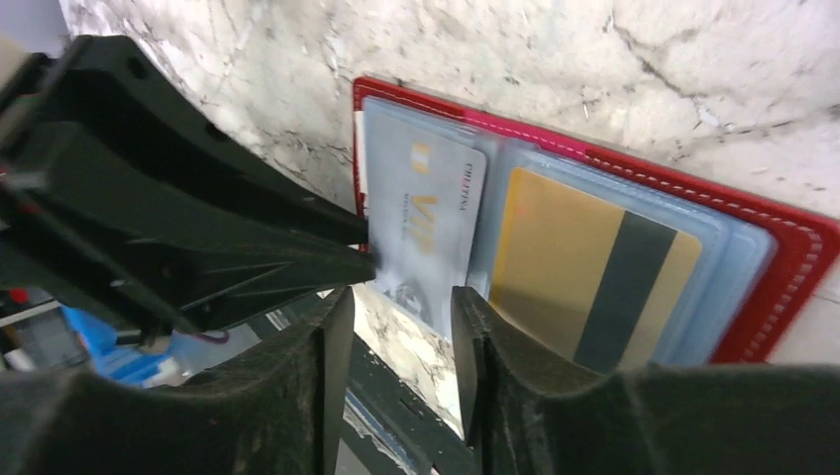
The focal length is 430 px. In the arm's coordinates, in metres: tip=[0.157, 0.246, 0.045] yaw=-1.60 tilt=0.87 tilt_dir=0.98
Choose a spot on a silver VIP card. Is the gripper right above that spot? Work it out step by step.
Silver VIP card: at (427, 168)
Spot straight below the gripper: (452, 266)
Gap right in the image: about -0.012 m
Gap up in the image: about 0.037 m
Image right, in the arm's axes = (cos(yaw), sin(yaw)) = (cos(-1.60), sin(-1.60)) = (-0.029, -1.000)
Image up, in the arm's axes = (-sin(yaw), cos(yaw)) = (1.000, -0.029)
Move = gap right * image right + gap up * image up = -0.012 * (-0.029, -1.000) + 0.037 * (1.000, -0.029) = (0.037, 0.011) m
Target = tip + move = (0.157, 0.246) + (0.037, 0.011) = (0.194, 0.257) m
Length of the move = sqrt(0.037^2 + 0.011^2) = 0.039 m
Lined up (within 0.02 m)? 0.039 >= 0.02, so no
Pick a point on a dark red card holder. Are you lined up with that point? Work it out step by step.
Dark red card holder: at (806, 232)
Spot straight below the gripper: (452, 266)
Gap right in the image: about 0.094 m
Gap up in the image: about 0.043 m
Image right, in the arm's axes = (cos(yaw), sin(yaw)) = (cos(-1.60), sin(-1.60)) = (-0.029, -1.000)
Image up, in the arm's axes = (-sin(yaw), cos(yaw)) = (1.000, -0.029)
Move = gap right * image right + gap up * image up = 0.094 * (-0.029, -1.000) + 0.043 * (1.000, -0.029) = (0.040, -0.095) m
Target = tip + move = (0.157, 0.246) + (0.040, -0.095) = (0.197, 0.151) m
Length of the move = sqrt(0.040^2 + (-0.095)^2) = 0.103 m
Lined up (within 0.02 m)? 0.103 >= 0.02, so no
